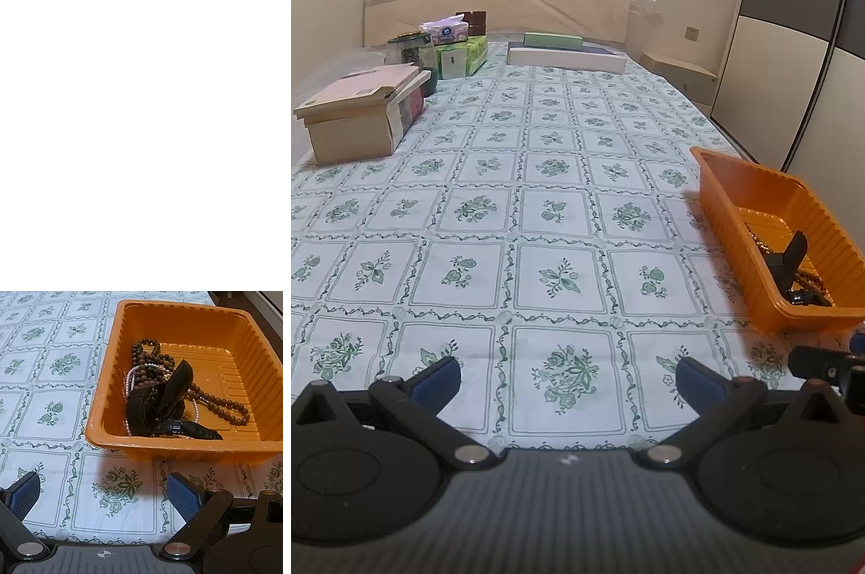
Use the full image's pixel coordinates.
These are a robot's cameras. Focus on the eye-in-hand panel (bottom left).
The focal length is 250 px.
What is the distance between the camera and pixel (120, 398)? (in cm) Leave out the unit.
26.5
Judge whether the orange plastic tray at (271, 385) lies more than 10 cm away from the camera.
yes
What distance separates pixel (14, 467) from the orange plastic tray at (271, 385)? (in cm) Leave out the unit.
30.5
